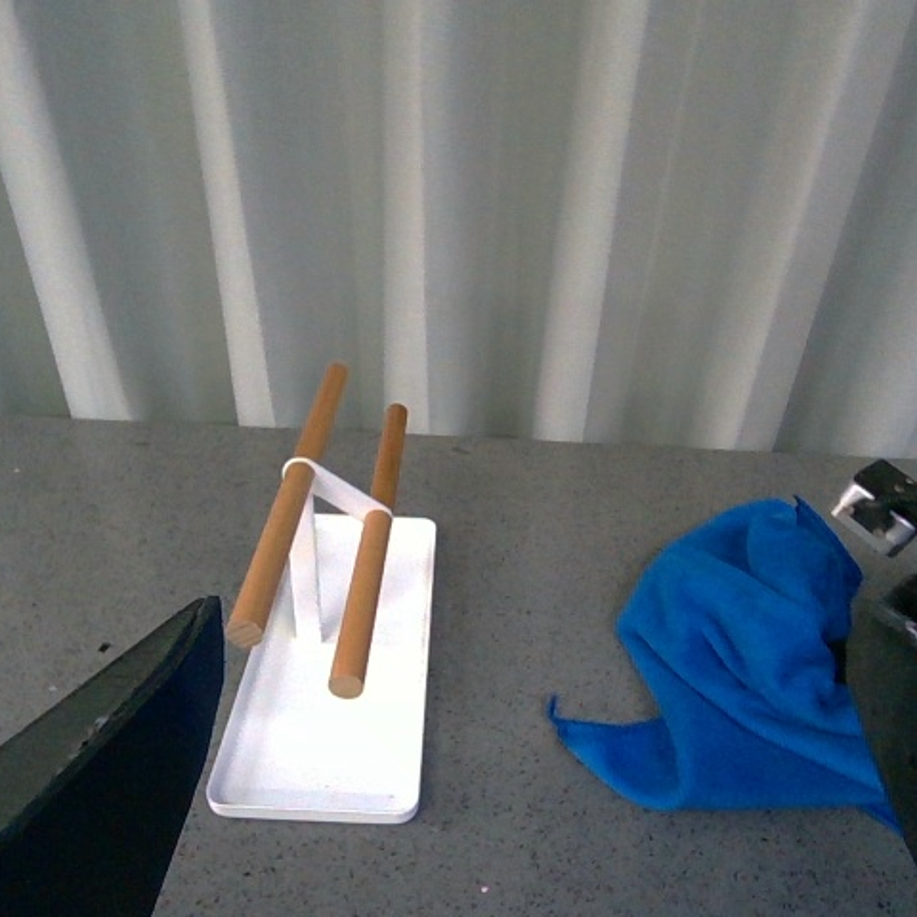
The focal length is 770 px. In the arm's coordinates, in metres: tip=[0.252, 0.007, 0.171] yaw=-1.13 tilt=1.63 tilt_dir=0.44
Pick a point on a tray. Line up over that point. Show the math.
Tray: at (329, 734)
Spot straight below the gripper: below the picture
Gap right in the picture: about -0.075 m
Gap up in the picture: about 0.233 m
Picture right, in the arm's axes = (cos(yaw), sin(yaw)) = (cos(-1.13), sin(-1.13)) = (0.427, -0.904)
Picture up, in the arm's axes = (-sin(yaw), cos(yaw)) = (0.904, 0.427)
Move = gap right * picture right + gap up * picture up = -0.075 * (0.427, -0.904) + 0.233 * (0.904, 0.427) = (0.179, 0.167) m
New position = tip + move = (0.252, 0.007) + (0.179, 0.167) = (0.431, 0.174) m
Length of the move = sqrt(0.179^2 + 0.167^2) = 0.245 m
Already lined up (within 0.02 m)? 0.245 >= 0.02, so no
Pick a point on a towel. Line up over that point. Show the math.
Towel: at (747, 669)
Spot straight below the gripper: below the picture
Gap right in the picture: about 0.160 m
Gap up in the picture: about 0.254 m
Picture right, in the arm's axes = (cos(yaw), sin(yaw)) = (cos(-1.13), sin(-1.13)) = (0.427, -0.904)
Picture up, in the arm's axes = (-sin(yaw), cos(yaw)) = (0.904, 0.427)
Move = gap right * picture right + gap up * picture up = 0.160 * (0.427, -0.904) + 0.254 * (0.904, 0.427) = (0.298, -0.036) m
New position = tip + move = (0.252, 0.007) + (0.298, -0.036) = (0.550, -0.029) m
Length of the move = sqrt(0.298^2 + (-0.036)^2) = 0.300 m
Already lined up (within 0.02 m)? 0.300 >= 0.02, so no
